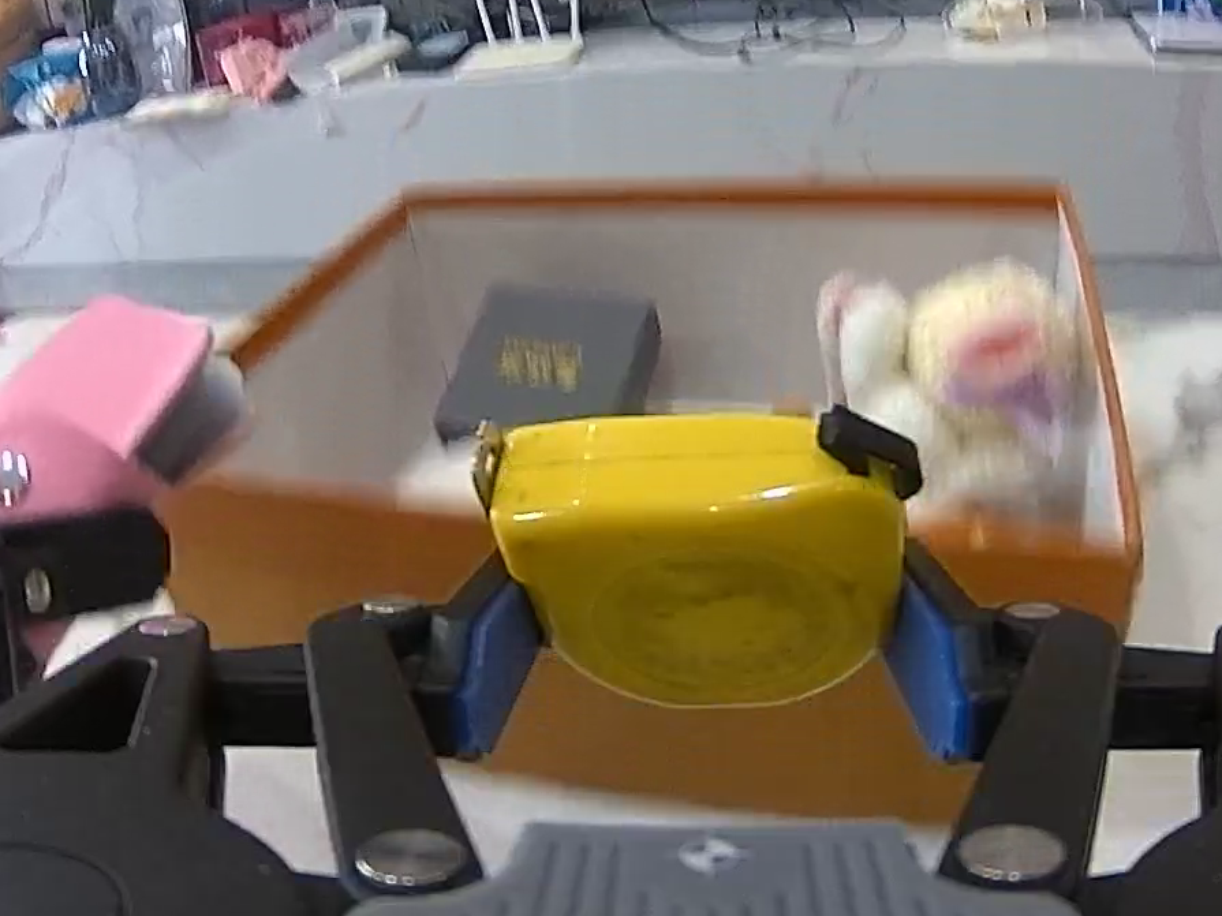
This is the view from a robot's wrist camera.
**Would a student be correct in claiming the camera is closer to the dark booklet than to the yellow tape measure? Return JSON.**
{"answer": "no"}

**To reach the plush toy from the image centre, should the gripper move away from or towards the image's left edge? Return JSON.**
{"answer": "away from"}

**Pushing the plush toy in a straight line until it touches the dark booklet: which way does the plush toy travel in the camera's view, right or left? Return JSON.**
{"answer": "left"}

